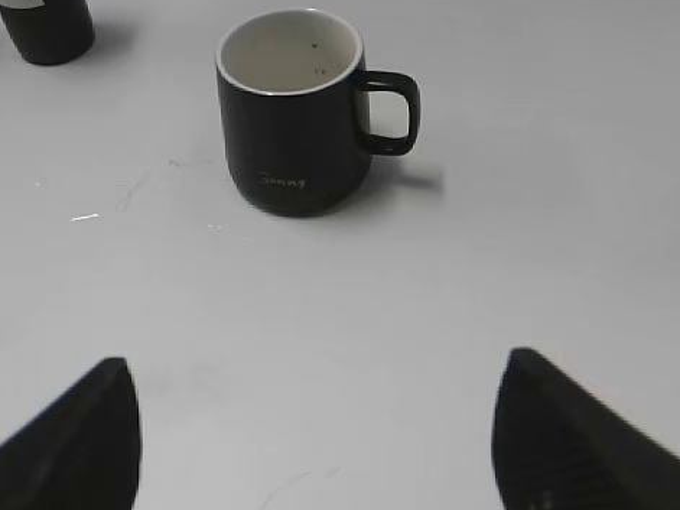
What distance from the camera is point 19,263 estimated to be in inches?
15.94

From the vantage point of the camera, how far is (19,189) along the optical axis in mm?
442

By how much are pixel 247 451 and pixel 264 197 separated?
0.492ft

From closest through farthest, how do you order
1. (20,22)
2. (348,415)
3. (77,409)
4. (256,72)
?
1. (77,409)
2. (348,415)
3. (256,72)
4. (20,22)

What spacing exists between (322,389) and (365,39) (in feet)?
0.954

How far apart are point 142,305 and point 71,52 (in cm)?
24.0

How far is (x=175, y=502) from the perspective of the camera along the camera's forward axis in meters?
0.316

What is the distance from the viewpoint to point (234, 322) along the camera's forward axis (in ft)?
1.226

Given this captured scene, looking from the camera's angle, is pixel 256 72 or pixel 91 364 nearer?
pixel 91 364

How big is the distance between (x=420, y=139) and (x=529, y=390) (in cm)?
36.7

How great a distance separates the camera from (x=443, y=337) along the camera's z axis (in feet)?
1.198

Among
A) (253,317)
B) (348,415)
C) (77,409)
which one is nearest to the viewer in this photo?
(77,409)

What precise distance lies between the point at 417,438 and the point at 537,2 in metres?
0.372

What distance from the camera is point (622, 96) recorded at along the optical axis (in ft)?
1.568

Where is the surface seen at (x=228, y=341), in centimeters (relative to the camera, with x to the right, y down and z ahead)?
(-5.8, 4.5, 36.7)

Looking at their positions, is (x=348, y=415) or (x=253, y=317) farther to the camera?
(x=253, y=317)

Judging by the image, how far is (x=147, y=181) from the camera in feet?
1.450

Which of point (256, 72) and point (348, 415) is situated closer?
point (348, 415)

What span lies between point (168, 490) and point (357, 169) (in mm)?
205

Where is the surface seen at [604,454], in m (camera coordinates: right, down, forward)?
(0.032, 0.024, 0.086)

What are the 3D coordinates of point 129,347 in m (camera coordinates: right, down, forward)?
(-0.110, 0.048, 0.367)

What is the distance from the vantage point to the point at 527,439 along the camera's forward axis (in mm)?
106

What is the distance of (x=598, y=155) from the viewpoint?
0.444 metres
